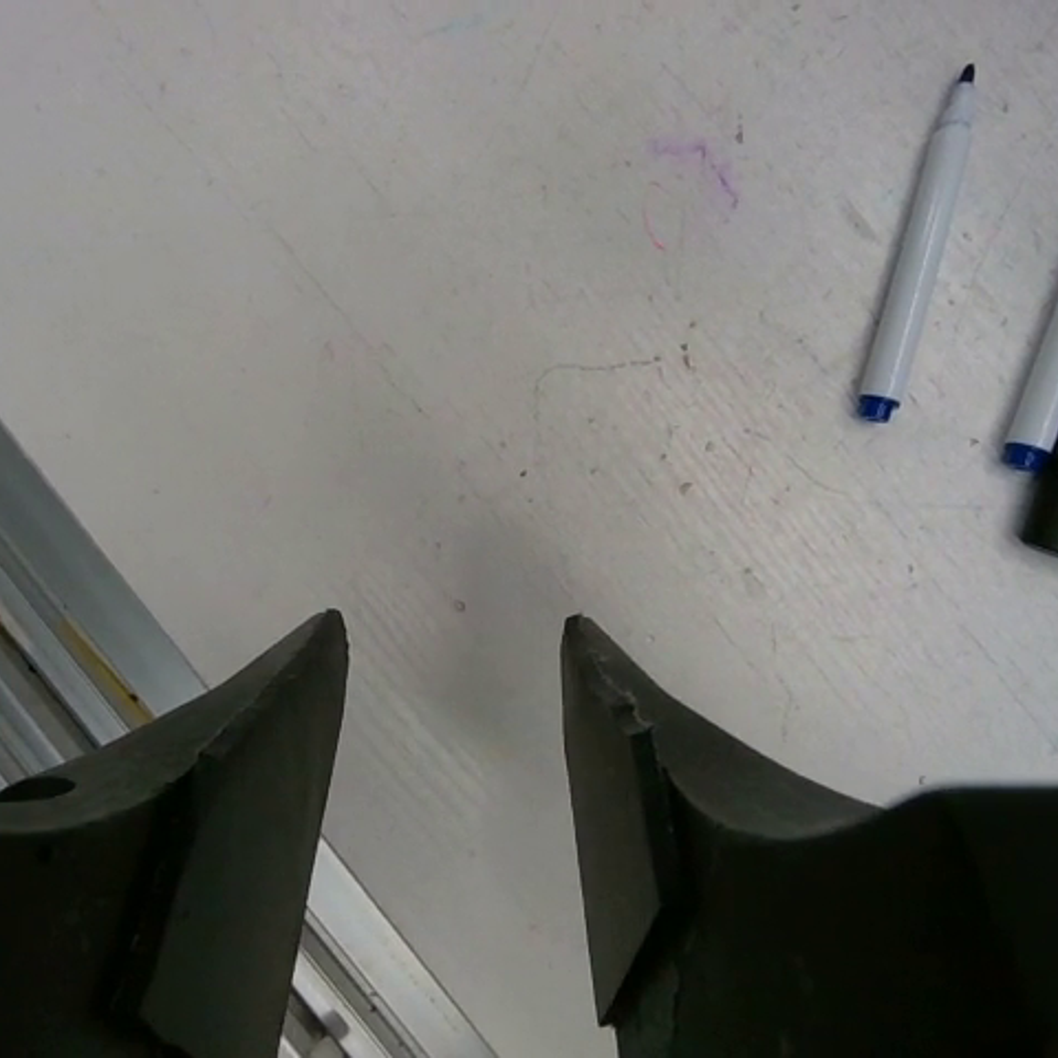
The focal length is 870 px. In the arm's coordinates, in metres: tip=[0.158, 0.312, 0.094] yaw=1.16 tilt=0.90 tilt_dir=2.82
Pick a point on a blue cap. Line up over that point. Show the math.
Blue cap: at (876, 408)
Where the gripper would land: (498, 608)
Offset right in the image ~ 0.093 m
Offset up in the image ~ 0.051 m
Image right, in the arm's axes = (cos(yaw), sin(yaw)) = (cos(1.16), sin(1.16)) = (0.399, 0.917)
Image up, in the arm's axes = (-sin(yaw), cos(yaw)) = (-0.917, 0.399)
Move = offset right * image right + offset up * image up = 0.093 * (0.399, 0.917) + 0.051 * (-0.917, 0.399) = (-0.010, 0.106) m
Target = tip + move = (0.158, 0.312) + (-0.010, 0.106) = (0.148, 0.418) m
Distance to move = sqrt((-0.010)**2 + 0.106**2) = 0.106 m
Lined up before the move (within 0.02 m)? 0.106 >= 0.02, so no
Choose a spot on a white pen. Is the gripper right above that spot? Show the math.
White pen: at (915, 270)
Where the gripper would land: (498, 608)
Offset right in the image ~ 0.103 m
Offset up in the image ~ 0.085 m
Image right, in the arm's axes = (cos(yaw), sin(yaw)) = (cos(1.16), sin(1.16)) = (0.399, 0.917)
Image up, in the arm's axes = (-sin(yaw), cos(yaw)) = (-0.917, 0.399)
Move = offset right * image right + offset up * image up = 0.103 * (0.399, 0.917) + 0.085 * (-0.917, 0.399) = (-0.037, 0.128) m
Target = tip + move = (0.158, 0.312) + (-0.037, 0.128) = (0.121, 0.440) m
Distance to move = sqrt((-0.037)**2 + 0.128**2) = 0.133 m
Lined up (within 0.02 m)? 0.133 >= 0.02, so no
